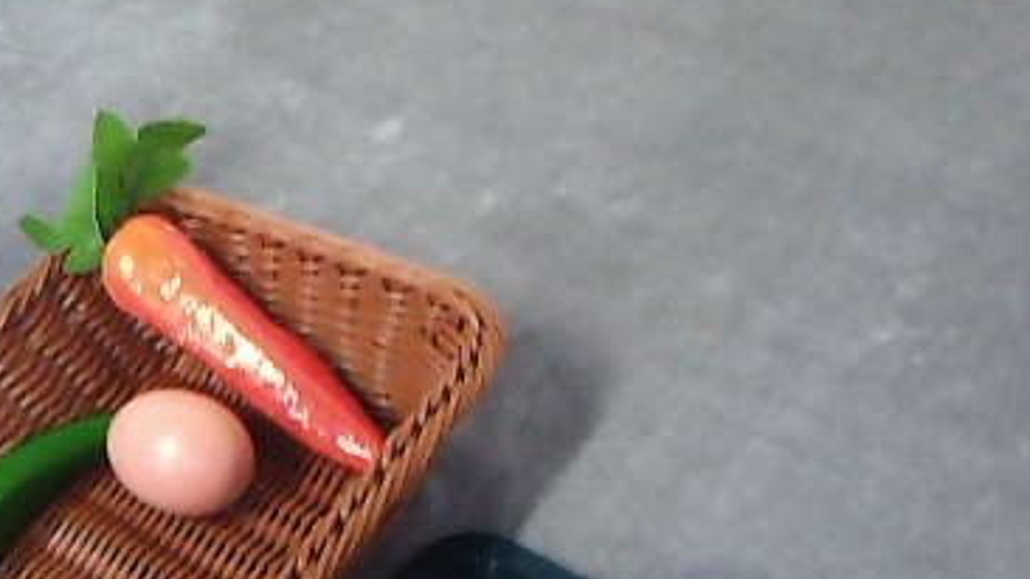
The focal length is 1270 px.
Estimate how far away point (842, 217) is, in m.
0.509
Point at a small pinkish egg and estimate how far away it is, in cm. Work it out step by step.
Pixel: (178, 448)
Endpoints: (108, 433), (255, 470)
Span in the image = sqrt((255 - 108)^2 + (470 - 433)^2) = 152 px
Actual span: about 5.4 cm
Depth = focal length * actual span / span in the image = 1270 * 5.4 / 152 = 45.1 cm
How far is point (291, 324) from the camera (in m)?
0.489
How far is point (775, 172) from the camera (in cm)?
53.6
